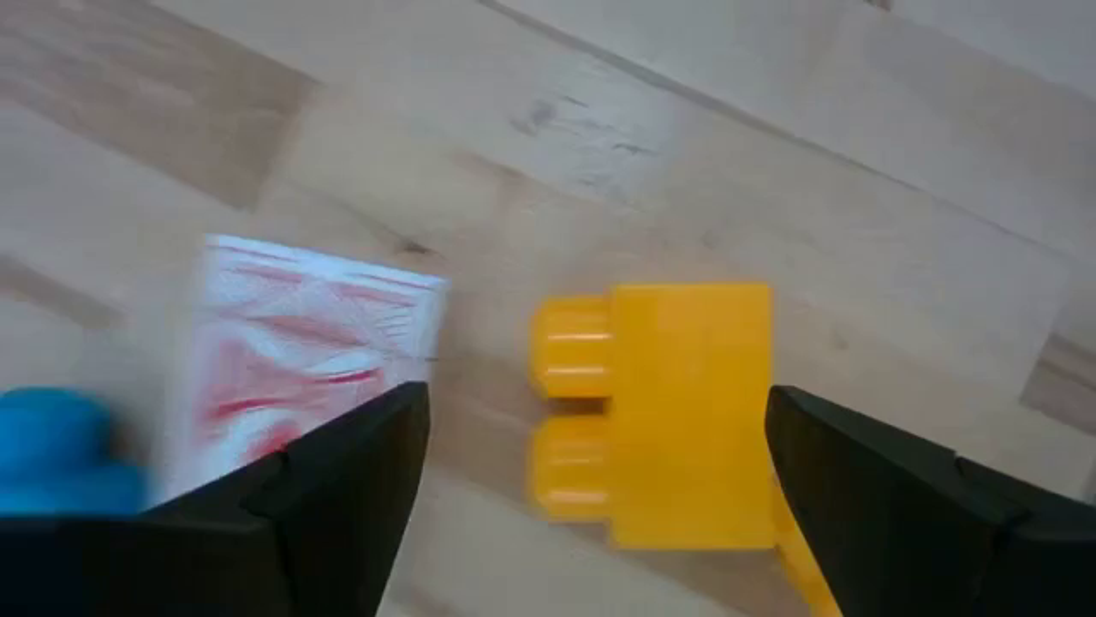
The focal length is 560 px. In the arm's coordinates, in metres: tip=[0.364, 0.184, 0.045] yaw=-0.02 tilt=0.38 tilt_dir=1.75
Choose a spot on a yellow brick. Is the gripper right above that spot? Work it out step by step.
Yellow brick: at (660, 420)
Spot straight below the gripper: (598, 385)
Offset right in the image ≈ 0.015 m
Offset up in the image ≈ -0.008 m
Image right, in the arm's axes = (cos(yaw), sin(yaw)) = (cos(-0.02), sin(-0.02)) = (1.000, -0.020)
Image up, in the arm's axes = (-sin(yaw), cos(yaw)) = (0.020, 1.000)
Move = offset right × image right + offset up × image up = 0.015 × (1.000, -0.020) + (-0.008) × (0.020, 1.000) = (0.015, -0.008) m
Target = tip + move = (0.364, 0.184) + (0.015, -0.008) = (0.379, 0.176) m
Distance to move = √(0.015² + (-0.008)²) = 0.017 m
Lined up (within 0.02 m)? 0.017 < 0.02, so yes
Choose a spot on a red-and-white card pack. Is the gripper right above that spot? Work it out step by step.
Red-and-white card pack: at (309, 359)
Spot straight below the gripper: (598, 385)
Offset right in the image ≈ -0.077 m
Offset up in the image ≈ 0.006 m
Image right, in the arm's axes = (cos(yaw), sin(yaw)) = (cos(-0.02), sin(-0.02)) = (1.000, -0.020)
Image up, in the arm's axes = (-sin(yaw), cos(yaw)) = (0.020, 1.000)
Move = offset right × image right + offset up × image up = -0.077 × (1.000, -0.020) + 0.006 × (0.020, 1.000) = (-0.077, 0.008) m
Target = tip + move = (0.364, 0.184) + (-0.077, 0.008) = (0.287, 0.192) m
Distance to move = √((-0.077)² + 0.008²) = 0.077 m
Lined up (within 0.02 m)? 0.077 ≥ 0.02, so no
